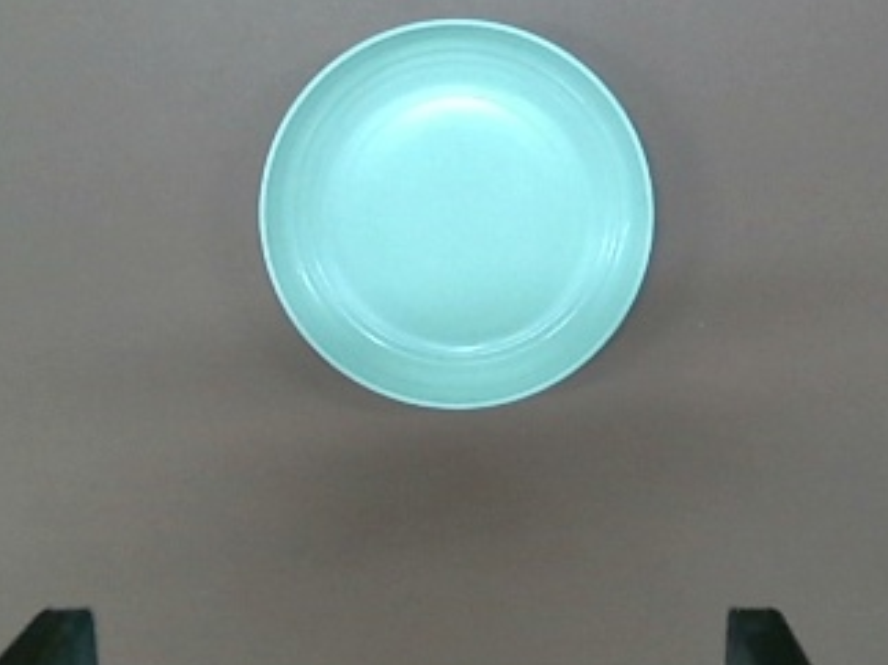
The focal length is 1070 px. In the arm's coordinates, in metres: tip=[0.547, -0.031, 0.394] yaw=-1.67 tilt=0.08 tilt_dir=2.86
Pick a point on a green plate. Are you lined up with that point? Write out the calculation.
Green plate: pixel (457, 215)
Spot straight below the gripper: (472, 225)
Offset right in the image ≈ -0.008 m
Offset up in the image ≈ 0.005 m
Image right, in the arm's axes = (cos(yaw), sin(yaw)) = (cos(-1.67), sin(-1.67)) = (-0.099, -0.995)
Image up, in the arm's axes = (-sin(yaw), cos(yaw)) = (0.995, -0.099)
Move = offset right × image right + offset up × image up = -0.008 × (-0.099, -0.995) + 0.005 × (0.995, -0.099) = (0.006, 0.007) m
Target = tip + move = (0.547, -0.031) + (0.006, 0.007) = (0.553, -0.024) m
Length of the move = √(0.006² + 0.007²) = 0.009 m
Lined up (within 0.02 m)? 0.009 < 0.02, so yes
